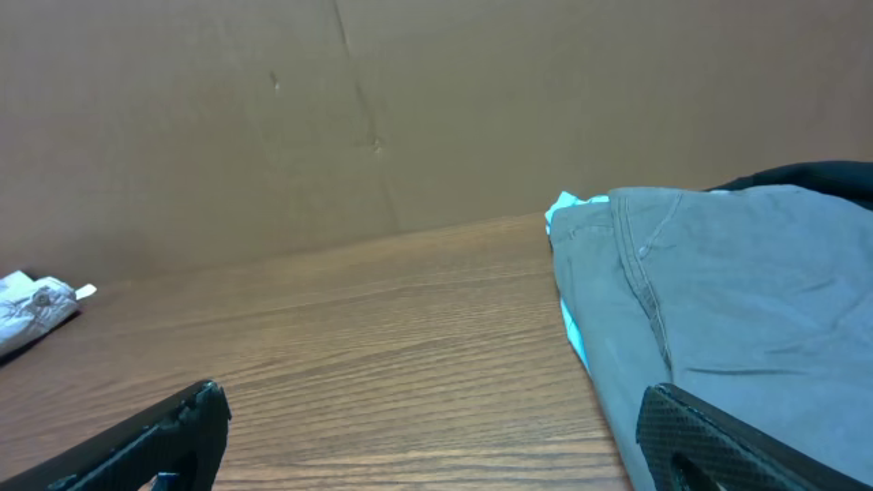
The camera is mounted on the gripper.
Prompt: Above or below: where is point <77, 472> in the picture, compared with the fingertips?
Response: below

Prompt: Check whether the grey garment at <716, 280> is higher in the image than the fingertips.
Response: yes

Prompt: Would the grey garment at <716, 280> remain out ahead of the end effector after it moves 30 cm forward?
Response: no

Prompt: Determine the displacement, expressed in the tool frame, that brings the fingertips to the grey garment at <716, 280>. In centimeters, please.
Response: 20.8 right, 8.8 down and 21.3 forward

